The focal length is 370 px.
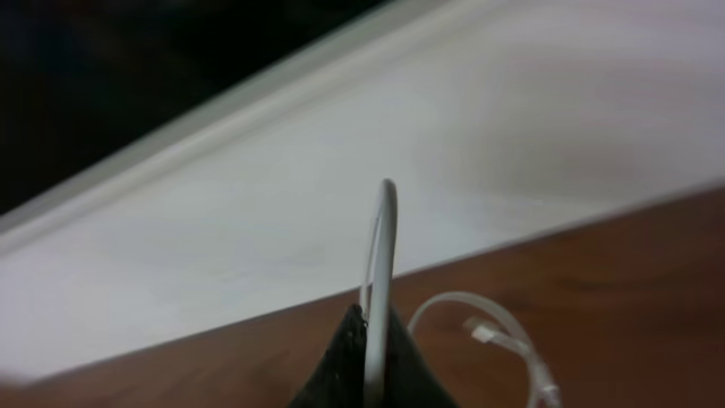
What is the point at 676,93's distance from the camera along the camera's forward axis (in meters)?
0.350

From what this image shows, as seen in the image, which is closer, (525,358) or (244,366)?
(525,358)

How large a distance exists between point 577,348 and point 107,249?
0.601 meters

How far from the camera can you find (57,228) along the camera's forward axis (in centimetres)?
43.4

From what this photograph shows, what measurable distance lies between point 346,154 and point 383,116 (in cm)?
5.9

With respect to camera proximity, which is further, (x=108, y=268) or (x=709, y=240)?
(x=108, y=268)

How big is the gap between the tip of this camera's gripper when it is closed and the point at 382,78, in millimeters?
259

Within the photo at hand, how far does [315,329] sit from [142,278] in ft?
0.908

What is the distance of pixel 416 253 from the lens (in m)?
0.544

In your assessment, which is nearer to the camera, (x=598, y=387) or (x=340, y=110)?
(x=340, y=110)

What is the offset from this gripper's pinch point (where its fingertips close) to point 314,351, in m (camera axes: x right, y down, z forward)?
(-0.072, 0.206, 0.498)

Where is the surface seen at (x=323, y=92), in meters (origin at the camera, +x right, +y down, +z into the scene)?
(-0.031, -0.096, 0.320)

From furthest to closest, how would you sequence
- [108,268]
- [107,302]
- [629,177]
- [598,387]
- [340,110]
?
[107,302] → [108,268] → [629,177] → [598,387] → [340,110]

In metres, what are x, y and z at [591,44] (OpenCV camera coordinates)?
(0.193, -0.131, 0.302)

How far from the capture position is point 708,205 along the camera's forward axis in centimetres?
45.2

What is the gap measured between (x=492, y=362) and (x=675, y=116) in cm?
34.4

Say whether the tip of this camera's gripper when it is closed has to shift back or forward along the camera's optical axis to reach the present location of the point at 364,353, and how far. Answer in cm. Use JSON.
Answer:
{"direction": "back", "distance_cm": 2.6}

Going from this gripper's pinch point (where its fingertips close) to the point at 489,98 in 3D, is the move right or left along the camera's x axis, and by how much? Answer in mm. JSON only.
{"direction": "right", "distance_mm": 120}

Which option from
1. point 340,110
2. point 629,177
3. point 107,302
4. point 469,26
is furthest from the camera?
point 107,302

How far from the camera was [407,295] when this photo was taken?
572mm

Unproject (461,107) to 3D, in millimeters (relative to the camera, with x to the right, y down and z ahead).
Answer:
(96, -89, 342)

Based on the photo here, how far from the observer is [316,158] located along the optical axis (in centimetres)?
37.8

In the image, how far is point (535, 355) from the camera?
45.1 centimetres

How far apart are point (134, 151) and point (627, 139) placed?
52.8 centimetres

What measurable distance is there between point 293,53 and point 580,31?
241mm

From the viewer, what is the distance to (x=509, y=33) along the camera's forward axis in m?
0.289

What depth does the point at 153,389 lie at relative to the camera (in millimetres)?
704
